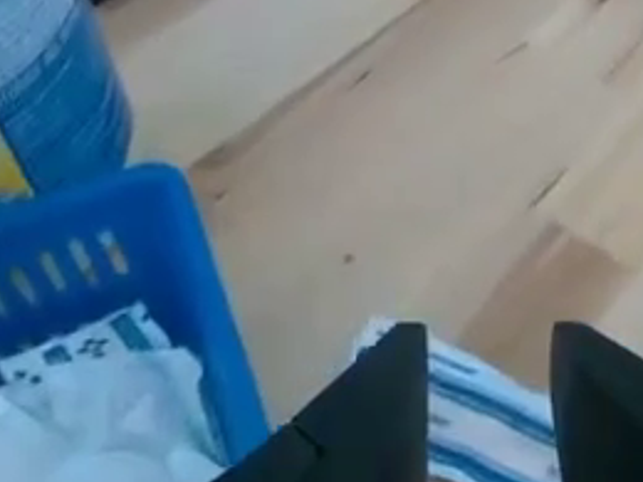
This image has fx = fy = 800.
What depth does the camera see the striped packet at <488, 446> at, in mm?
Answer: 199
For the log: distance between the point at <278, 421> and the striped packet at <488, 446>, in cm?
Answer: 5.4
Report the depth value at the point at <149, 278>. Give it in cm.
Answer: 19.9
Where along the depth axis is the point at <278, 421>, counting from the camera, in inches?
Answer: 8.3
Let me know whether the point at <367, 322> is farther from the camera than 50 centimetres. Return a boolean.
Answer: false
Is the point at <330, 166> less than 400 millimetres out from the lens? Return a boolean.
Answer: true
